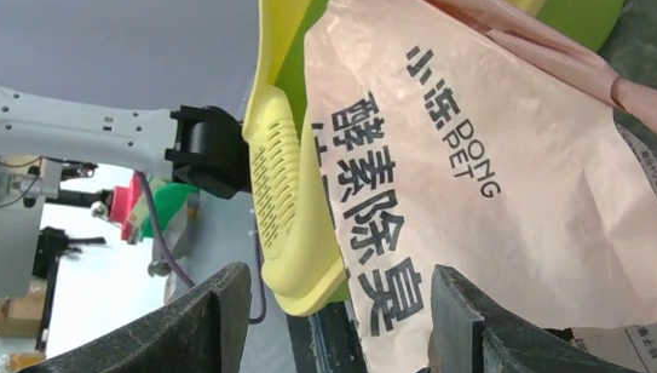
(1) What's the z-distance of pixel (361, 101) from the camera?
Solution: Close to 21.8 centimetres.
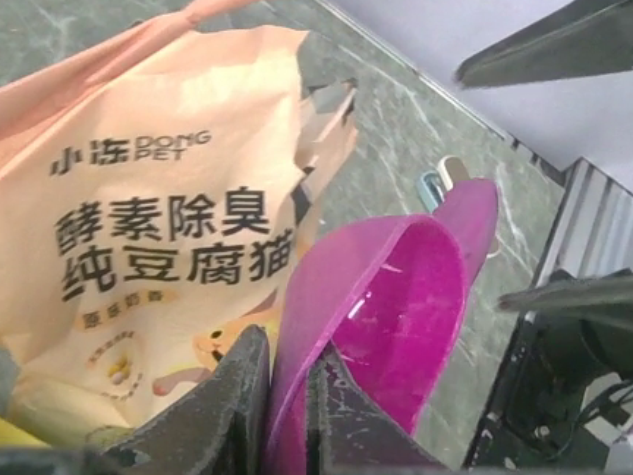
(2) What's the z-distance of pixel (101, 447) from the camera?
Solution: Close to 35.6 centimetres.
